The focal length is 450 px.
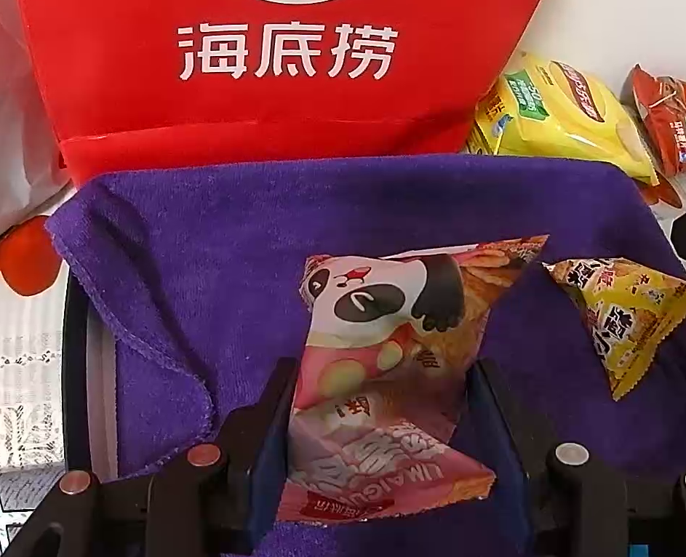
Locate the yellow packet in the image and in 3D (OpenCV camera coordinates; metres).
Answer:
(620, 318), at (0.138, 0.022, 0.193)

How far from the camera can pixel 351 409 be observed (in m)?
0.09

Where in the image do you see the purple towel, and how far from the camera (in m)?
(248, 275), 0.208 m

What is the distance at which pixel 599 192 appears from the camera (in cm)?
25.8

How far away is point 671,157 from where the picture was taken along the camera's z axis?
13.38 inches

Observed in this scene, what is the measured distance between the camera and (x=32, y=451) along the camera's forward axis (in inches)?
5.83

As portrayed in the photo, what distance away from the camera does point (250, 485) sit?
0.07 metres

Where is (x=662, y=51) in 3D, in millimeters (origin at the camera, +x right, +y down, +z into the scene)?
(344, -247, 349)

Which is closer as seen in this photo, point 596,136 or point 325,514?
point 325,514

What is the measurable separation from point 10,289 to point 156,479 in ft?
0.59

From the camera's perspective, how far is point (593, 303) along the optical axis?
204 mm

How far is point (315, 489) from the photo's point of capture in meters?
0.10

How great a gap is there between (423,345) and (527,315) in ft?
0.48

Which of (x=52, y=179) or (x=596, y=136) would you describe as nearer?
(x=52, y=179)

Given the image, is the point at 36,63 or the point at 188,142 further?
the point at 188,142

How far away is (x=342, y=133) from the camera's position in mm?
216

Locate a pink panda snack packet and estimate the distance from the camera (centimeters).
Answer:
(386,361), 9.6 centimeters

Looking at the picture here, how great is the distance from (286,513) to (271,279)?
0.12m

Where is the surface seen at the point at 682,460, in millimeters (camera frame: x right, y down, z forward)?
(181, 103, 177)

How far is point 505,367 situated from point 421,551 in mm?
97
